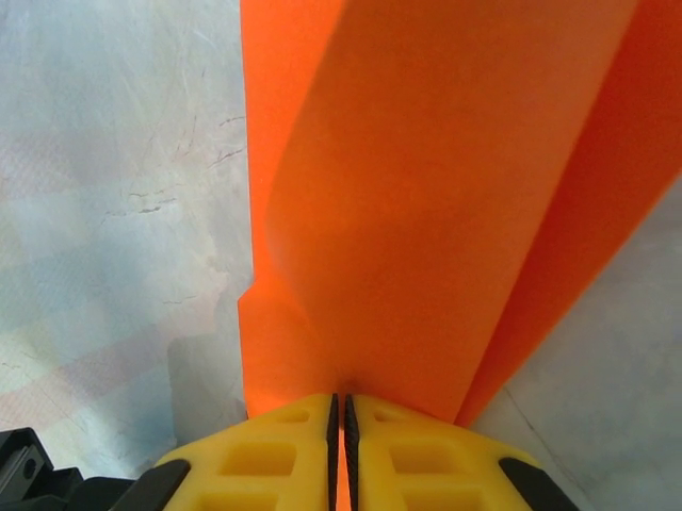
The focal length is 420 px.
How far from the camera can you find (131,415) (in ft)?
0.53

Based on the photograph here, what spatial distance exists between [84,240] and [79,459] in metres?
0.14

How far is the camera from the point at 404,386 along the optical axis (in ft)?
0.26

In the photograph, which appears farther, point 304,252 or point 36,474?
point 36,474

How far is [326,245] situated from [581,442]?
0.05 meters

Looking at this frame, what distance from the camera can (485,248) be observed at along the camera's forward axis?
0.06m

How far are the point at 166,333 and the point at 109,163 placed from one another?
52mm

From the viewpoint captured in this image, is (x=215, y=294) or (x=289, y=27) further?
(x=215, y=294)

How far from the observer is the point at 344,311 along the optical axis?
0.08 metres

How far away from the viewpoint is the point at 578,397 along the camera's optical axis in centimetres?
6.6

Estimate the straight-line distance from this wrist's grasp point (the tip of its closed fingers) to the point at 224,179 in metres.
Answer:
0.06

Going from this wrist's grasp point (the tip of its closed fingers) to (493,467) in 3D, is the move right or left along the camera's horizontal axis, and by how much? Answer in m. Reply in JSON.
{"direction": "right", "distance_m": 0.021}

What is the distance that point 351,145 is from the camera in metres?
0.07

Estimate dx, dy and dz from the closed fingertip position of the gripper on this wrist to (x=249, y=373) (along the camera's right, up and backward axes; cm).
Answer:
(-2.3, 0.5, -1.4)

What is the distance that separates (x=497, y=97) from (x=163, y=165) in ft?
0.26

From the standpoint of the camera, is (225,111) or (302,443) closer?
(302,443)

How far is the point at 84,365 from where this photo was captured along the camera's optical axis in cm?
17.1

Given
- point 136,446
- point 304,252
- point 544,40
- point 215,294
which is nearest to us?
point 544,40

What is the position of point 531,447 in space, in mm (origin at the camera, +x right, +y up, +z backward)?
(34, -33, -73)

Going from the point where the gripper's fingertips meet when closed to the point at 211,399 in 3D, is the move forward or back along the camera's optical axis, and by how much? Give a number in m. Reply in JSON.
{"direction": "forward", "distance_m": 0.033}

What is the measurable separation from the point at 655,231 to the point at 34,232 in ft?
0.62

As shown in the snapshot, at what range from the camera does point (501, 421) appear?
7.5 centimetres

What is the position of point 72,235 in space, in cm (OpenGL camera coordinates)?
(-9.0, 0.7, -14.1)

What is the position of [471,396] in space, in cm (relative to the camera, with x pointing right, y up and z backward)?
(2.4, -2.5, -7.4)

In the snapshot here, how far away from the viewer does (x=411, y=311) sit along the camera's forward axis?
0.243 feet

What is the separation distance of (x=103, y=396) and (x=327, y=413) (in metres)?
0.13

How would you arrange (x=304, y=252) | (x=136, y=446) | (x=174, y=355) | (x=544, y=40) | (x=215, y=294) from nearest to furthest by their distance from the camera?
(x=544, y=40) < (x=304, y=252) < (x=215, y=294) < (x=174, y=355) < (x=136, y=446)
